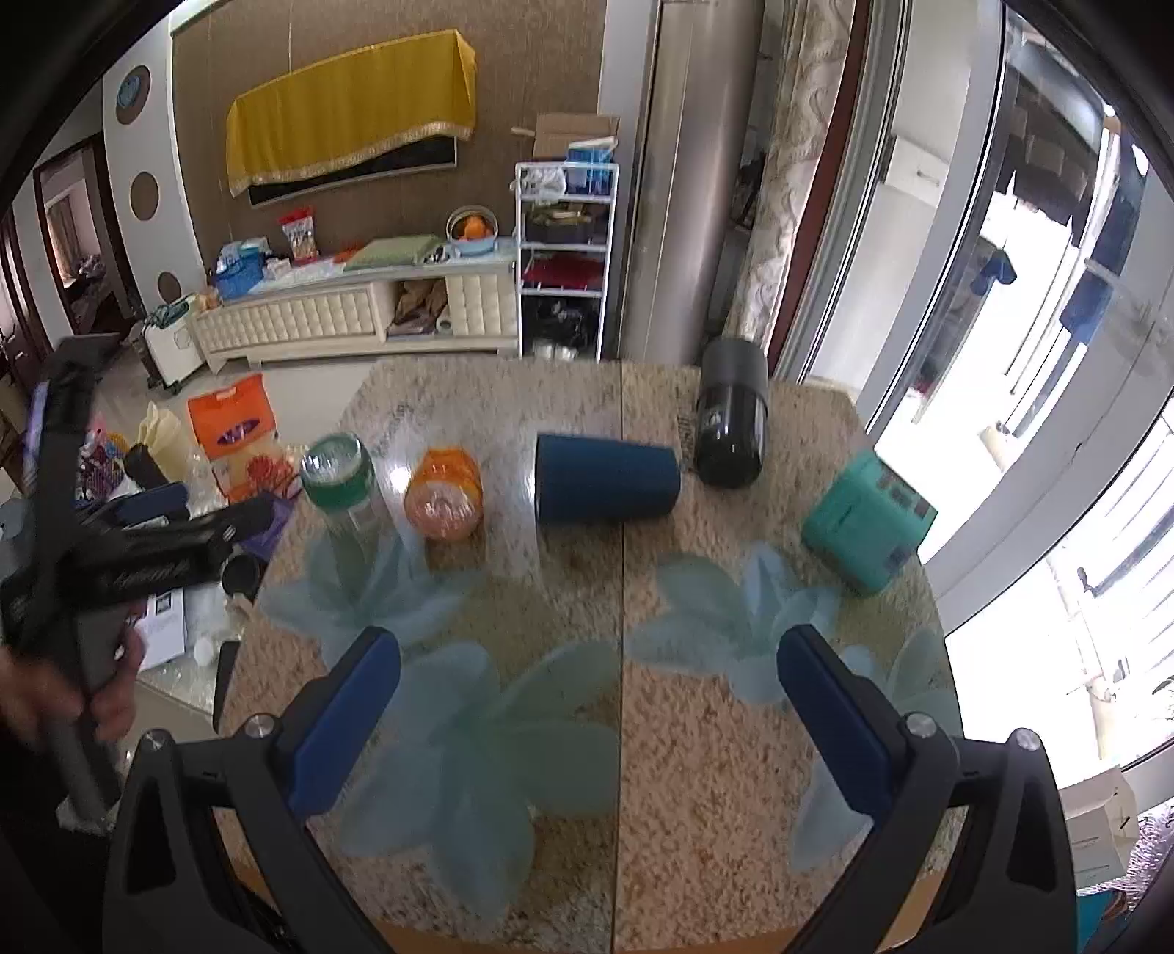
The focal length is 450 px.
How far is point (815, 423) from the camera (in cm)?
50.4
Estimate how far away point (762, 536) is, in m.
0.393
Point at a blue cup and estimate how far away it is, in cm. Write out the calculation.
Position in the image: (606, 478)
Endpoints: (533, 479), (681, 479)
Size in pixels = 681 − 533 = 148 px
True size ≈ 12.0 cm
Depth = focal length × true size ÷ size in pixels = 450 × 12.0 ÷ 148 = 36.5 cm
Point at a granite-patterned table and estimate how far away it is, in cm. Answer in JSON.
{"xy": [734, 734], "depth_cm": 28.1}
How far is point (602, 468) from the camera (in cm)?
34.8
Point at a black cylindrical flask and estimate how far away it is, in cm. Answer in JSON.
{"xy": [731, 423], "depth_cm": 38.9}
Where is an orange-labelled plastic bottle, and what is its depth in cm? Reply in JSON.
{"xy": [442, 496], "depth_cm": 33.7}
